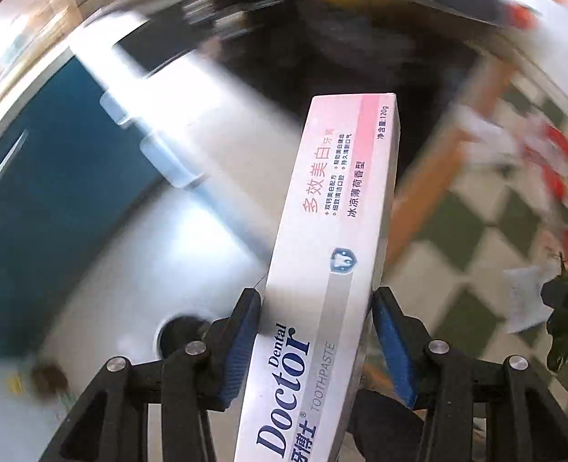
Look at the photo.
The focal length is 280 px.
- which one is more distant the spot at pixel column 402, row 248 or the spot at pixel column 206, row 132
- The spot at pixel column 206, row 132.
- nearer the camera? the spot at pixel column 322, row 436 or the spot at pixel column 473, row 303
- The spot at pixel column 322, row 436.
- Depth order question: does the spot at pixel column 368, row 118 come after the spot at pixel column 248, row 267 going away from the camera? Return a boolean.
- False
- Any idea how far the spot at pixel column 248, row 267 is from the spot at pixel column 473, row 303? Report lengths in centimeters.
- 87.5 cm.
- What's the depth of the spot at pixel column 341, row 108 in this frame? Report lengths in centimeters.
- 12.4 cm.
